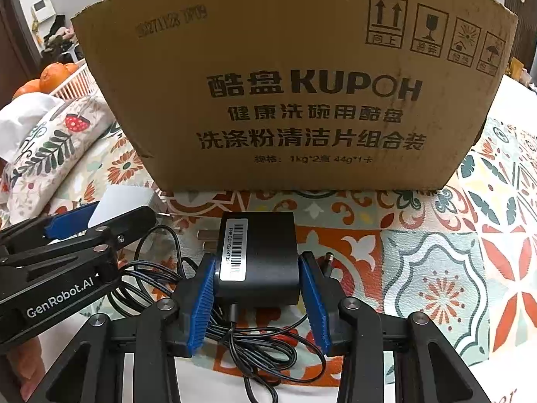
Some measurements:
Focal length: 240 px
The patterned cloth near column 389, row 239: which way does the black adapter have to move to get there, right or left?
right
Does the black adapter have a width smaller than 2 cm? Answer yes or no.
no
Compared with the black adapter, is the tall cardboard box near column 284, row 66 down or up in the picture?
up
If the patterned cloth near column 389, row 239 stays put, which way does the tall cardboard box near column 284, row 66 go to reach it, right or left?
right
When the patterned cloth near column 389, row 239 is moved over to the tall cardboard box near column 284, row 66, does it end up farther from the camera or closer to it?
closer
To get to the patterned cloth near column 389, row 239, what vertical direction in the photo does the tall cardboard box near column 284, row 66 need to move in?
down
